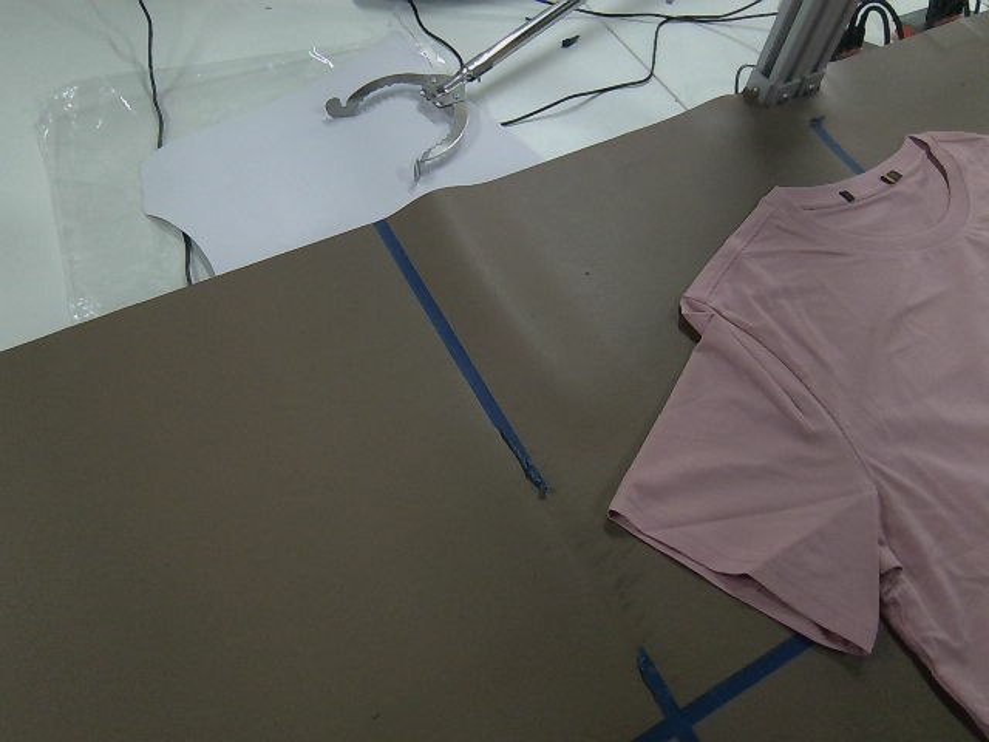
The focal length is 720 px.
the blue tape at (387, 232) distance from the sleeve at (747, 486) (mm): 318
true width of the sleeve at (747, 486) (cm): 15.5
